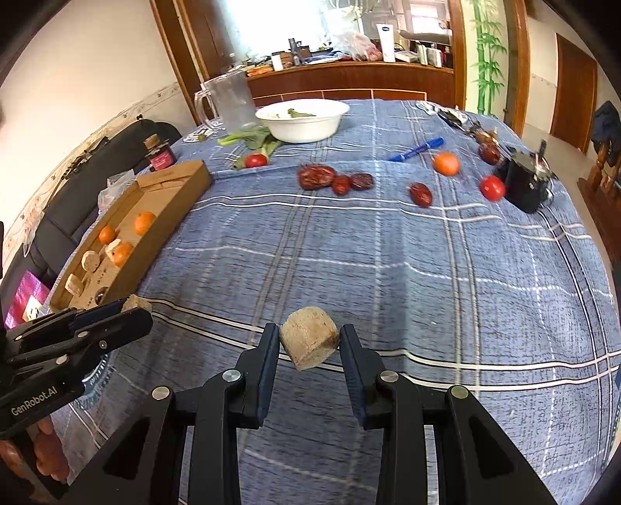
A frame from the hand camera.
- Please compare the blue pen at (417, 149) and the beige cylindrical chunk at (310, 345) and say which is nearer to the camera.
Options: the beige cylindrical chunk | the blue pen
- the beige cylindrical chunk
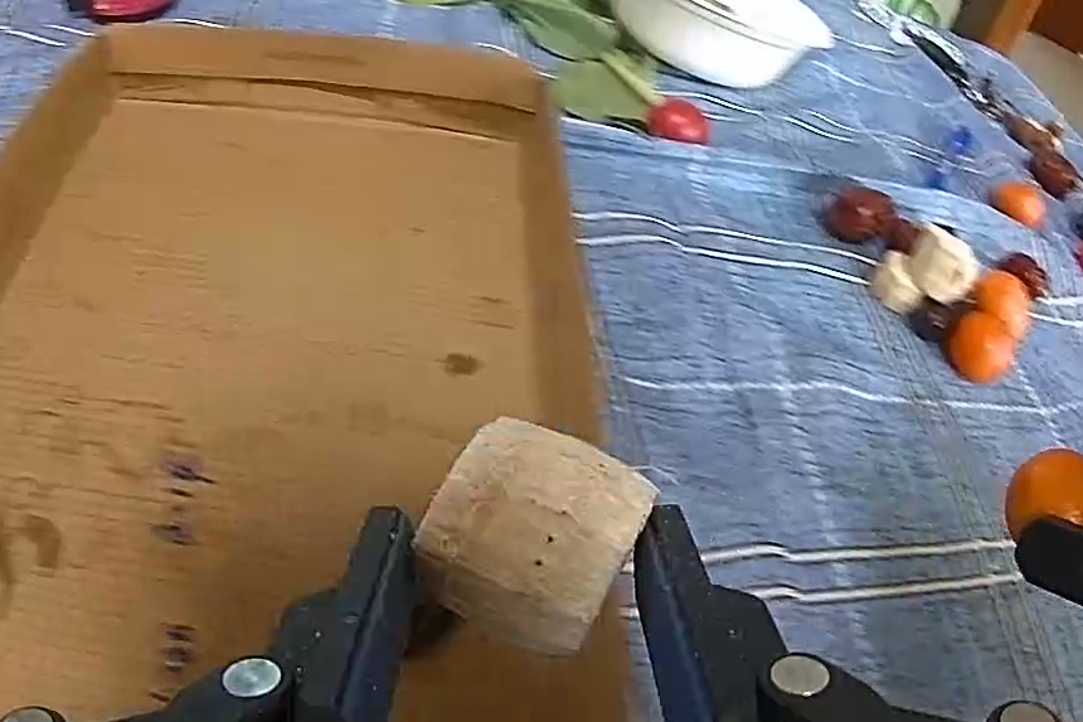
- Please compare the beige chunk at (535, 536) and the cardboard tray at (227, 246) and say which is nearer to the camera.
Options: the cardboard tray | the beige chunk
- the beige chunk
